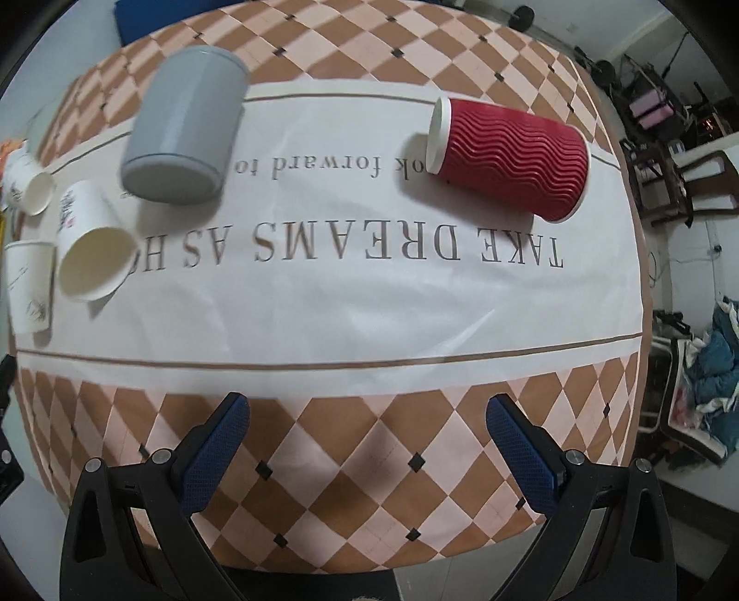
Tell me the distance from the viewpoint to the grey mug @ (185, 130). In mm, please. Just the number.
112
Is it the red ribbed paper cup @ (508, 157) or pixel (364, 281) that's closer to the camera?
red ribbed paper cup @ (508, 157)
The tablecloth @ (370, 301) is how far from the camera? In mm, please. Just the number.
197
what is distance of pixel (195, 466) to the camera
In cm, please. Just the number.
6.4
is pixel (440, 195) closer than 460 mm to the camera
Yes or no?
Yes.
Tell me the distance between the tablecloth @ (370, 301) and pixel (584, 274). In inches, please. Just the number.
8.6
